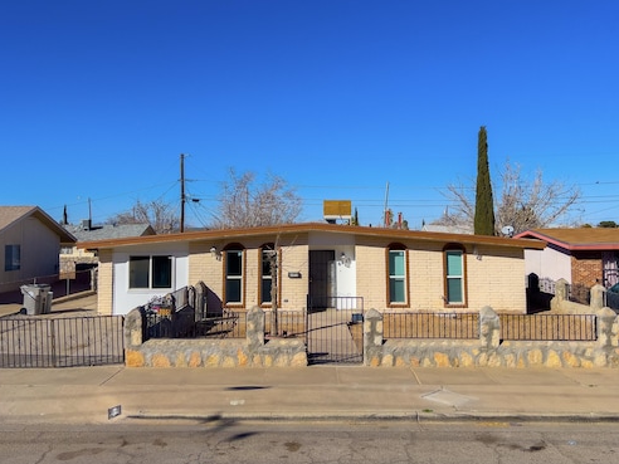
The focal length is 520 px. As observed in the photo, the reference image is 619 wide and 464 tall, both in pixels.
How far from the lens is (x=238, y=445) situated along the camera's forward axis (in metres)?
6.78

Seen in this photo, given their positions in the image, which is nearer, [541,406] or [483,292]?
[541,406]

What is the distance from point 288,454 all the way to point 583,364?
6992 millimetres

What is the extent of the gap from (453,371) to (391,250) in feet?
26.0

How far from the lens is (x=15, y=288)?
2772 cm

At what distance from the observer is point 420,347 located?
10.5 metres

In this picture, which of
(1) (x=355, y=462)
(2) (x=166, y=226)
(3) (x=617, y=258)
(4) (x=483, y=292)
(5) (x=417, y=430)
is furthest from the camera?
(2) (x=166, y=226)

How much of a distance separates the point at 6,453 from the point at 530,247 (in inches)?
616

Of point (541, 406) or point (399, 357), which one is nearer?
point (541, 406)

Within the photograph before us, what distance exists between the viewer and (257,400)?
843 cm

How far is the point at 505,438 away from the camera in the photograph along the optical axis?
6970 mm

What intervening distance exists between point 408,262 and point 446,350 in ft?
23.9

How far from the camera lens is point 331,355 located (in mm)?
11359

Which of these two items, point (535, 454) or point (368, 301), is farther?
point (368, 301)

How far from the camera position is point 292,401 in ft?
27.3

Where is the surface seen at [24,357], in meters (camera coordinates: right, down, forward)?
(-6.29, 2.78, 11.71)

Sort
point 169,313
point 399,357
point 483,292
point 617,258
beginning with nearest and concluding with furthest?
point 399,357, point 169,313, point 483,292, point 617,258

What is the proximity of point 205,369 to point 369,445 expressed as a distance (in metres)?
4.63

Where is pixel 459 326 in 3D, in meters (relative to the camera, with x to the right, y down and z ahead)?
(4.39, 2.76, 15.22)

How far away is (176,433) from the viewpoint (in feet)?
24.0

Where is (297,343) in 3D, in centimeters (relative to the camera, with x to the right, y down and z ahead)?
(-24, 225, 1053)

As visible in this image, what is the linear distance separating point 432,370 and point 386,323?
5368 mm

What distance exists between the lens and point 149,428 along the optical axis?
7.55m
